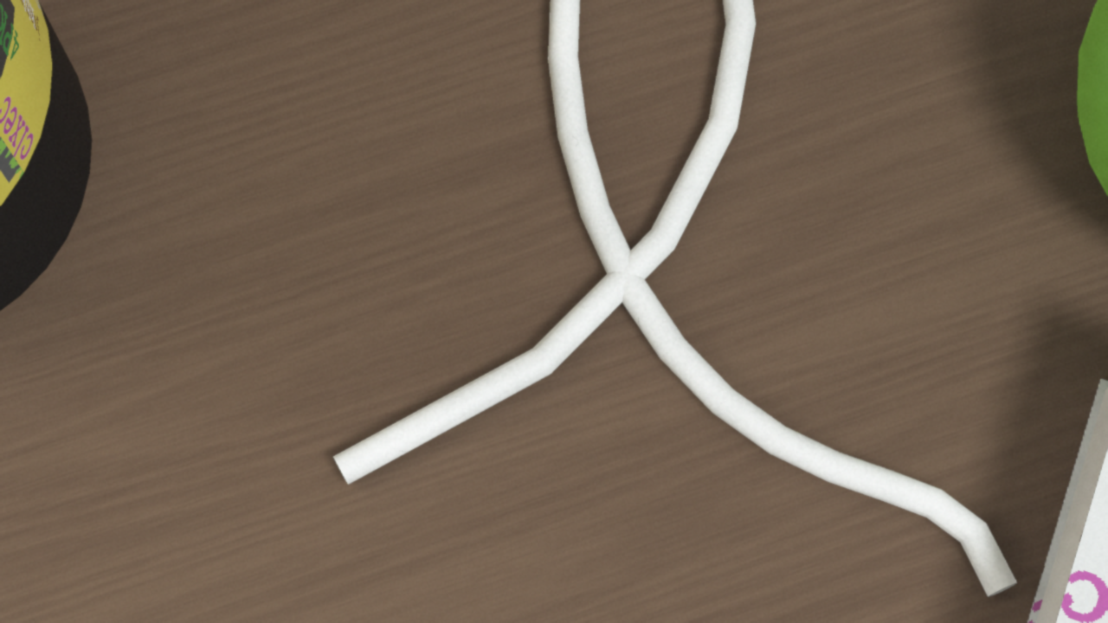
Pixel (470, 105) sits 474 mm from the camera.
From the viewpoint of this photo, pixel (56, 194) is 449 mm away.
Looking through the camera, pixel (48, 461) is about 451 mm away.
